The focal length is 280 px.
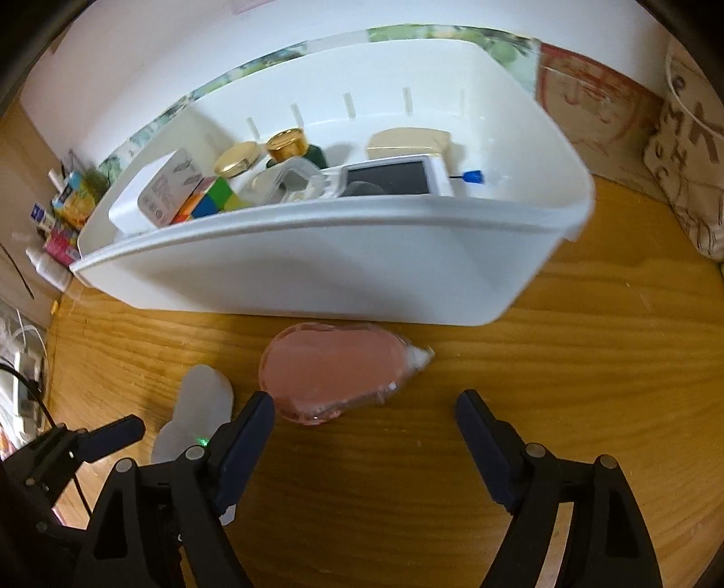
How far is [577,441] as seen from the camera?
98mm

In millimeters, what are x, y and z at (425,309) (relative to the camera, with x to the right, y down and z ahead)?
(25, -4, 118)

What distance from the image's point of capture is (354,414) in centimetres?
12.7

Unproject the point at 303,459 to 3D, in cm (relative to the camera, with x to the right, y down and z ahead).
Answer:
(-3.1, 6.8, 12.1)

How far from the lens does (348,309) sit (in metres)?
0.129

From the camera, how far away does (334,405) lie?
0.383ft

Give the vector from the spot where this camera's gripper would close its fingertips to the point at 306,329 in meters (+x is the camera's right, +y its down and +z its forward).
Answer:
(-0.030, -0.032, 0.003)

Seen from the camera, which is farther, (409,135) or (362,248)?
(409,135)

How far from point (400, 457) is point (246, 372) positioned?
95 millimetres

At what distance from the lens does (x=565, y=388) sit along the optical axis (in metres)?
0.110

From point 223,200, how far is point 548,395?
220 mm

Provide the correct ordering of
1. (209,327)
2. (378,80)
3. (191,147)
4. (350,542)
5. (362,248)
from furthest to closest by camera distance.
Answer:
(191,147) > (378,80) > (209,327) > (350,542) > (362,248)

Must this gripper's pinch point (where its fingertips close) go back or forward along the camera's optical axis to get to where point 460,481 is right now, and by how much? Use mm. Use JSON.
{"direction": "back", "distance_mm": 25}

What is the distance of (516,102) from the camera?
0.087 metres

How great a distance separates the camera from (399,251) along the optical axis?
0.079 m

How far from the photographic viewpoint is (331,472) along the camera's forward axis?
0.117 m

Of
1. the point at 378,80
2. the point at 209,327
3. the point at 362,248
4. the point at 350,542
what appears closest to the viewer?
the point at 362,248

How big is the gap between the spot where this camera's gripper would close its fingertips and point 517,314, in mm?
87

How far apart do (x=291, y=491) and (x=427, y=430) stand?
7.3 cm

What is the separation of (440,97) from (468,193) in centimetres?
13.2

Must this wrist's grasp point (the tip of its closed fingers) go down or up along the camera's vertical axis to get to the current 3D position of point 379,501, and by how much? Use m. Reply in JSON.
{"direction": "down", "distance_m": 0.046}

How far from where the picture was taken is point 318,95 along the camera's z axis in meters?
0.215

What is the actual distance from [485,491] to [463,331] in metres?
0.079

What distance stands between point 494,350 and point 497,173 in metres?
0.108

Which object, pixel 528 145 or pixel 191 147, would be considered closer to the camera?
pixel 528 145

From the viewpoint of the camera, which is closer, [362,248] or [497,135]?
[362,248]

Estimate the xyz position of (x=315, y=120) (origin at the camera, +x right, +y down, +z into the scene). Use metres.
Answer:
(-0.055, -0.216, 0.243)
